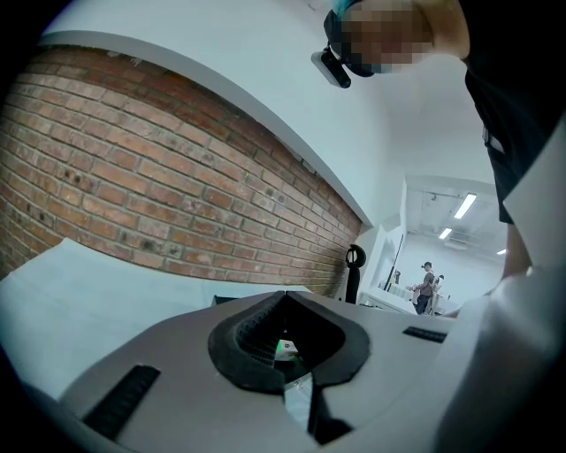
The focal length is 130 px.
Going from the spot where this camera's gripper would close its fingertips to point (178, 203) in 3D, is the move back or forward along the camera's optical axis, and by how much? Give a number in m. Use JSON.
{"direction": "forward", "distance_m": 0.264}

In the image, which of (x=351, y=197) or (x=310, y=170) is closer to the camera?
(x=310, y=170)

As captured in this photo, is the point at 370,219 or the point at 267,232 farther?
the point at 370,219

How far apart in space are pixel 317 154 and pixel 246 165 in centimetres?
30.8

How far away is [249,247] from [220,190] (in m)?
0.266

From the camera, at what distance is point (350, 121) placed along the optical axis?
2.132 feet

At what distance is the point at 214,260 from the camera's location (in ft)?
1.593

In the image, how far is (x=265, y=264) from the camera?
25.39 inches

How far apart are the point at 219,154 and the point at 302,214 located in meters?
0.493

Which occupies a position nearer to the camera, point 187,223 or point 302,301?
point 302,301

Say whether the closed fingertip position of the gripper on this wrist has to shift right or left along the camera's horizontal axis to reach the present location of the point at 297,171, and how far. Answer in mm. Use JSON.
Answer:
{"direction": "right", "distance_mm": 62}

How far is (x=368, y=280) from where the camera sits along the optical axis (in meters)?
1.245

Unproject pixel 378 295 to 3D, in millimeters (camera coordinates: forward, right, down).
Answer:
(1189, 1043, 764)

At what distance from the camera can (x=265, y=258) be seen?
638 mm

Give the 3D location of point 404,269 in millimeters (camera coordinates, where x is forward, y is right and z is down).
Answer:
(4349, 5076, 1807)

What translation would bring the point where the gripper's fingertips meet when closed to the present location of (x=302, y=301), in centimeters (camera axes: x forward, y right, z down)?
(-1.8, 0.6, 0.3)

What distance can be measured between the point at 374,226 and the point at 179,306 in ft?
4.932

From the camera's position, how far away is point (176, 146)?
32.8 cm

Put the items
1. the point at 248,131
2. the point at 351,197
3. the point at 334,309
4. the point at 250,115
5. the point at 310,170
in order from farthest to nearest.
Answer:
the point at 351,197
the point at 310,170
the point at 248,131
the point at 250,115
the point at 334,309

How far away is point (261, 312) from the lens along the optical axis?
0.079 metres

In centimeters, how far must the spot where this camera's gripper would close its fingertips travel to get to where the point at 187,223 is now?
45.6

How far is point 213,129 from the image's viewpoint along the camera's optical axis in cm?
38.3

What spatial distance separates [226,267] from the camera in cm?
52.3

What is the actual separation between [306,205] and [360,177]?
0.464m

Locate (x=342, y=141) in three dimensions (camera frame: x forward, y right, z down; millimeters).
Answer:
(624, 321, -469)

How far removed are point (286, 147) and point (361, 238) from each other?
1.129 m

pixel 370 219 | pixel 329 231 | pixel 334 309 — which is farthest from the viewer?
pixel 370 219
